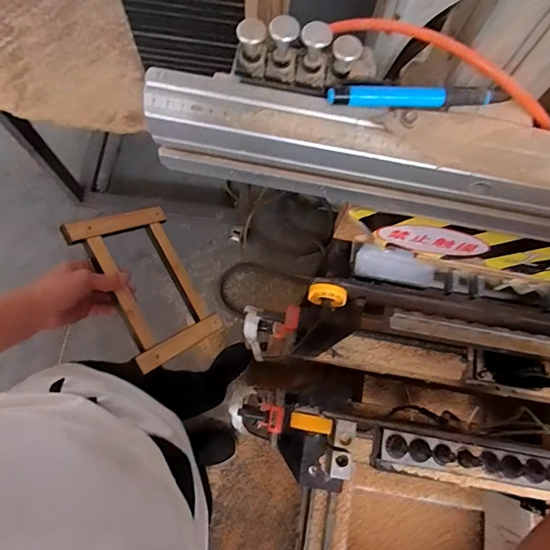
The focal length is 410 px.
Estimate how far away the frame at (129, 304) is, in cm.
65.0
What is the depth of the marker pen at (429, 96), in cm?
28.1
